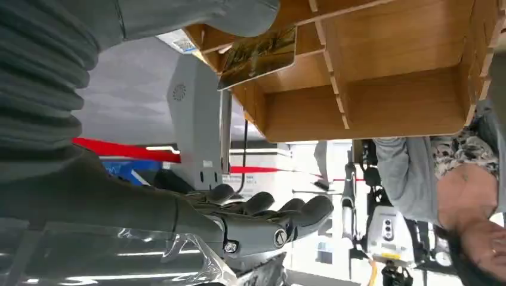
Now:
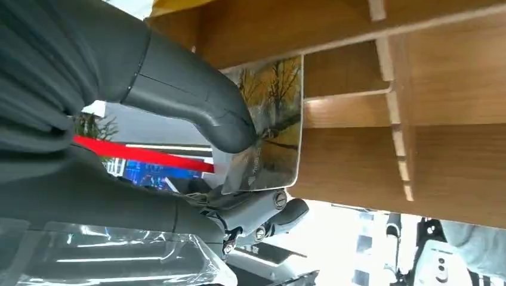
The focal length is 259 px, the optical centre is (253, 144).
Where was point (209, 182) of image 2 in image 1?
[178, 173]
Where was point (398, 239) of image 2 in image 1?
[353, 210]
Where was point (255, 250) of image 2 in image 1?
hidden
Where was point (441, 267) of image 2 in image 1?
[388, 228]
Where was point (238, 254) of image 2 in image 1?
hidden
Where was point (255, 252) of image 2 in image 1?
hidden
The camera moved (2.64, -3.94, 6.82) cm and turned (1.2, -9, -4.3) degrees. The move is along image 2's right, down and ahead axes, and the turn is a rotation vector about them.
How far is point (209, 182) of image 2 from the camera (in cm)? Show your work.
Same point in image 1: (178, 173)
Lens distortion: small
Without the rotation = (178, 173) rotated by (-1.2, 9, 4.3) degrees = (218, 173)
Shift in x = 218 − 209 = 9 px, too small to triangulate
Estimated depth ≈ 119.4 cm
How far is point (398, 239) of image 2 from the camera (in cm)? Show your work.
Same point in image 1: (353, 210)
Lens distortion: small
Without the rotation = (353, 210) rotated by (-1.2, 9, 4.3) degrees = (398, 231)
Shift in y = 231 − 239 = -8 px, too small to triangulate
Estimated depth ≈ 169.8 cm
